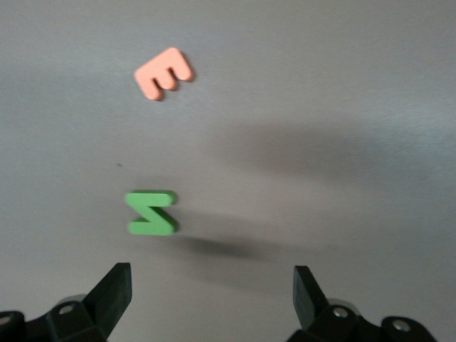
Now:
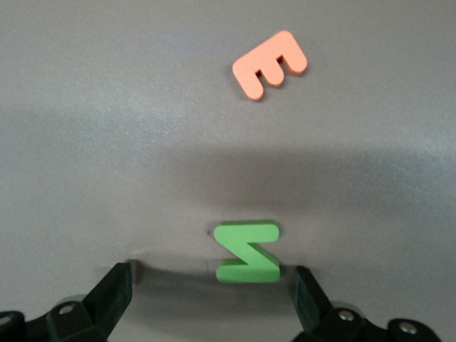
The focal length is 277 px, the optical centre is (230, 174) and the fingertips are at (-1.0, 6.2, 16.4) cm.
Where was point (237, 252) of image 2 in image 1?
[142, 212]
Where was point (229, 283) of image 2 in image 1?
[137, 235]
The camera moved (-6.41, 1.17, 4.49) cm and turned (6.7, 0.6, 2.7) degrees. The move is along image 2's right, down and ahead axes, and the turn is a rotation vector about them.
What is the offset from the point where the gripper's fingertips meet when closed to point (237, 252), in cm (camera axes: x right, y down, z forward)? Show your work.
In image 1: (142, 212)
Lens distortion: small
Corrected for the turn = (142, 212) rotated by (-6.7, -0.6, -2.7) degrees = (139, 250)
Shift in x = 139 − 237 = -98 px
Pixels from centre = 139 − 230 = -91 px
Depth = (focal length × move right − pixels from centre × move ahead) / shift = (277 × (-6.41) − (-91) × 4.49) / (-98) = (-1775.57 − (-408.59)) / (-98) = -1366.98 / (-98) = 13.9 cm
Right of the camera = (x − centre x) × depth / focal length = (237 − 230) × 13.9 / 277 = 0.4 cm
Down from the camera = (y − centre y) × depth / focal length = (252 − 174) × 13.9 / 277 = 3.9 cm
From the fingertips = (right, down, depth) − fingertips = (0.4, 3.9, 13.9) − (-1.0, 6.2, 16.4) = (1.4, -2.3, -2.5) cm
If I closed now, would that point be between the fingertips? no
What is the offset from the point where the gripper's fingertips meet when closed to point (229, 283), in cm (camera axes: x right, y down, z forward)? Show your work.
In image 1: (137, 235)
Lens distortion: small
Corrected for the turn = (137, 235) rotated by (-6.7, -0.6, -2.7) degrees = (134, 275)
Shift in x = 134 − 229 = -95 px
Pixels from centre = 134 − 230 = -96 px
Depth = (focal length × move right − pixels from centre × move ahead) / shift = (277 × (-6.41) − (-96) × 4.49) / (-95) = (-1775.57 − (-431.04)) / (-95) = -1344.53 / (-95) = 14.2 cm
Right of the camera = (x − centre x) × depth / focal length = (229 − 230) × 14.2 / 277 = -0.1 cm
Down from the camera = (y − centre y) × depth / focal length = (283 − 174) × 14.2 / 277 = 5.6 cm
From the fingertips = (right, down, depth) − fingertips = (-0.1, 5.6, 14.2) − (-1.0, 6.2, 16.4) = (0.9, -0.6, -2.2) cm
If I closed now, would that point be between the fingertips? yes
